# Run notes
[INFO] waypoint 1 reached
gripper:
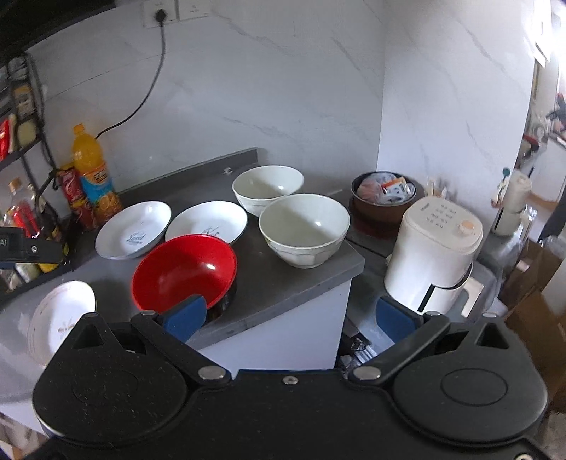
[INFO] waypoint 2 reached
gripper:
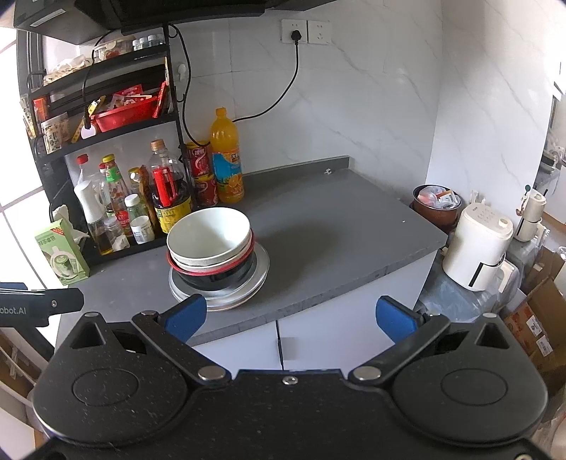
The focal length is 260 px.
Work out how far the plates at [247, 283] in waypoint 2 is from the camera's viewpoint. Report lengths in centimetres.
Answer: 46.1
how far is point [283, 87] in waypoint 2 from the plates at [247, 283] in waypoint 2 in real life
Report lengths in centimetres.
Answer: 62.1
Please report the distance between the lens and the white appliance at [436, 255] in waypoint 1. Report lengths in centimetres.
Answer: 50.6
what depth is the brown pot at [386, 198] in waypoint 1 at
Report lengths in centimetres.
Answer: 82.9
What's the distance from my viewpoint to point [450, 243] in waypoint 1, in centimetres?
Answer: 48.3
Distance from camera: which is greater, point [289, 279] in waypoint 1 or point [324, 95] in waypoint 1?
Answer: point [324, 95] in waypoint 1
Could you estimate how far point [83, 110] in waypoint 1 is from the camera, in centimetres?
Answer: 45.5
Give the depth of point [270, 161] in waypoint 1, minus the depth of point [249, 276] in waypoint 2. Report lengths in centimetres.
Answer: 37.9
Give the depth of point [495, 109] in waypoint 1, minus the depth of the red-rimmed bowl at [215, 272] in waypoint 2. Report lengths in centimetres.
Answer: 13.1
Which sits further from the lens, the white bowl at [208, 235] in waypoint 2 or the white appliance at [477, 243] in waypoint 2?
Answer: white appliance
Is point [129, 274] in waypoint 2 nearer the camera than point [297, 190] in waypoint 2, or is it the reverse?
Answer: point [129, 274] in waypoint 2
